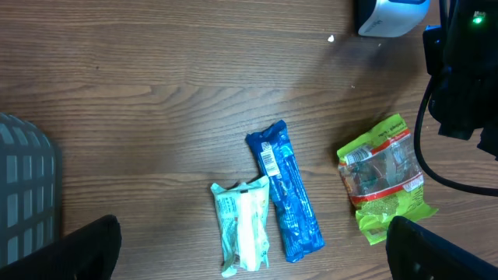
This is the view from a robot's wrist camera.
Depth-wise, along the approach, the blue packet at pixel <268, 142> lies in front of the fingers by 24.6 cm.
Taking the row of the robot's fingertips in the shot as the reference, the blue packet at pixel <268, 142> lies above it.
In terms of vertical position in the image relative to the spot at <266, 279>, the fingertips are further up.
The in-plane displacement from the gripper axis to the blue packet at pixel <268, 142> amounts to 2.7 cm right and 8.6 cm down.
